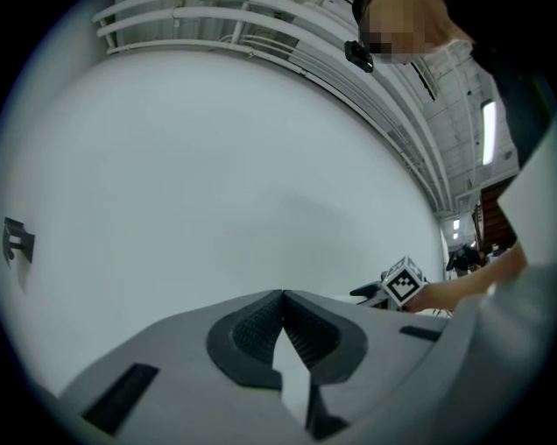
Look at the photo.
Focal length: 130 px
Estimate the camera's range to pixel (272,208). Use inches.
14.1 in.
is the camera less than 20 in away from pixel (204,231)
Yep.
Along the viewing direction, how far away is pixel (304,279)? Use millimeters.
341 mm.
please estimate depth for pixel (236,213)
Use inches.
12.4 in.
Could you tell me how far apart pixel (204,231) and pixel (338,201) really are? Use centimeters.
45.8 cm.
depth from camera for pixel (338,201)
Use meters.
0.480 m.
